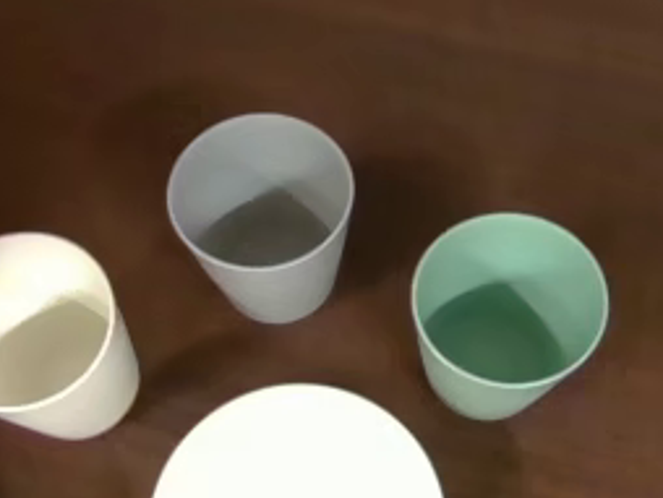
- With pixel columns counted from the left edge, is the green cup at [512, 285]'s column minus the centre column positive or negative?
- Positive
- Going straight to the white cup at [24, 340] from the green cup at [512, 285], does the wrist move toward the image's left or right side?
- Left
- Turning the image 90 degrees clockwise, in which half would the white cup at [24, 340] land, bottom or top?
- Top
